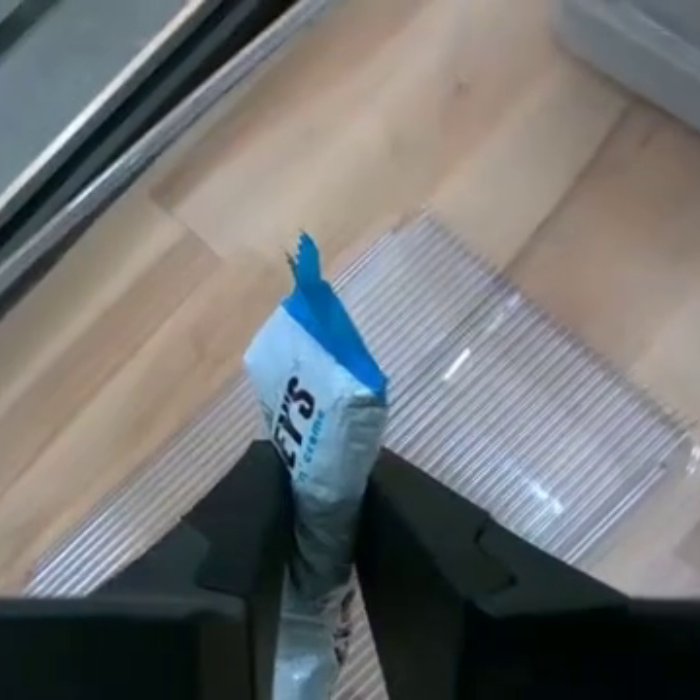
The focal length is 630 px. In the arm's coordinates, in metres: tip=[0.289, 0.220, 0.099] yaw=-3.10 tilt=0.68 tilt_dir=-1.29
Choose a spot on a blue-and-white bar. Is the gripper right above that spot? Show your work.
Blue-and-white bar: pixel (312, 407)
Where the gripper would land: (318, 465)
Error right in the picture ≈ 0.002 m
Error up in the picture ≈ 0.005 m
Picture right, in the arm's axes = (cos(yaw), sin(yaw)) = (cos(-3.10), sin(-3.10)) = (-0.999, -0.042)
Picture up, in the arm's axes = (-sin(yaw), cos(yaw)) = (0.042, -0.999)
Move = error right × picture right + error up × picture up = 0.002 × (-0.999, -0.042) + 0.005 × (0.042, -0.999) = (-0.002, -0.005) m
Target = tip + move = (0.289, 0.220) + (-0.002, -0.005) = (0.287, 0.215) m
Length of the move = √((-0.002)² + (-0.005)²) = 0.005 m
Lined up (within 0.02 m)? 0.005 < 0.02, so yes
